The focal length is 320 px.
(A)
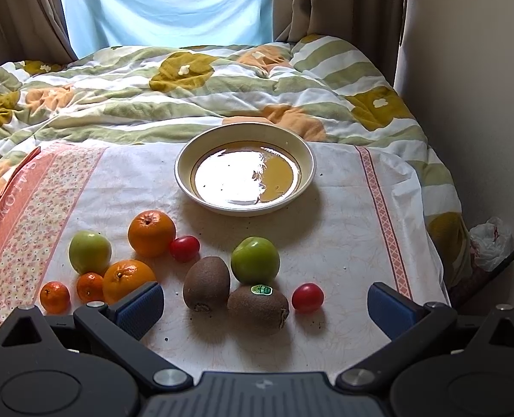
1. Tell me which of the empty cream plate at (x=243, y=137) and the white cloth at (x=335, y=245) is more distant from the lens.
The empty cream plate
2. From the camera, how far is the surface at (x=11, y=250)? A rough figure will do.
38 cm
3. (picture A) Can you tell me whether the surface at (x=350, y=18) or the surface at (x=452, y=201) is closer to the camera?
The surface at (x=452, y=201)
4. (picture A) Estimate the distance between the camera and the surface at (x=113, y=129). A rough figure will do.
91 cm
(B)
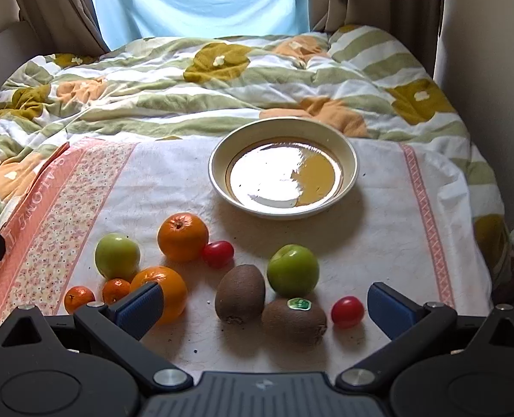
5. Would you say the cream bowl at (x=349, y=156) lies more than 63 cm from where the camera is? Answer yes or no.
No
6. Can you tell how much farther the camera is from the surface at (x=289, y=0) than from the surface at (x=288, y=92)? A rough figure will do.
43 cm
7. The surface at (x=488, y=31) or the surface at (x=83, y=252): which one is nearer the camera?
The surface at (x=83, y=252)
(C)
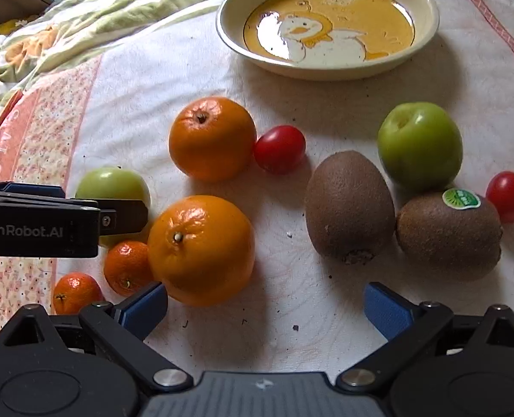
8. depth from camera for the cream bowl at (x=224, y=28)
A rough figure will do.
24 cm
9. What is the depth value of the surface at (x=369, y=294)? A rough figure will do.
13 cm
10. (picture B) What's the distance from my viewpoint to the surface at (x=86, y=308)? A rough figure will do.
9 cm
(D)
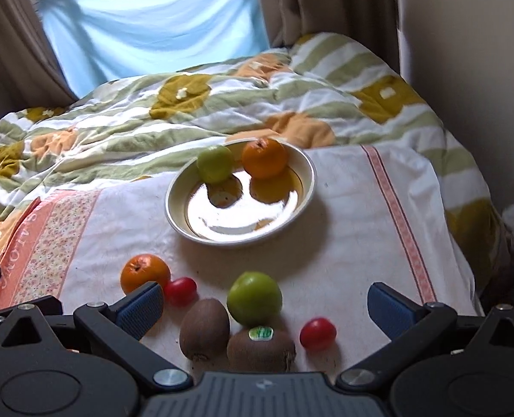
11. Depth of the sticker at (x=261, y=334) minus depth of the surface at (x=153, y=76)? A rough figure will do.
-91 cm
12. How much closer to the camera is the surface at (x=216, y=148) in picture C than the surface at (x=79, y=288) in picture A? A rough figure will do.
12 cm
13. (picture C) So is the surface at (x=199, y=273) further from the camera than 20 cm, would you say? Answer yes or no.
No
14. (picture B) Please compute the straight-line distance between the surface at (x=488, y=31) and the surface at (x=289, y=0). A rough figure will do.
95 cm
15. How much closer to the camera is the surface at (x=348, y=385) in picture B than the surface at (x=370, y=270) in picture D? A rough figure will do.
27 cm
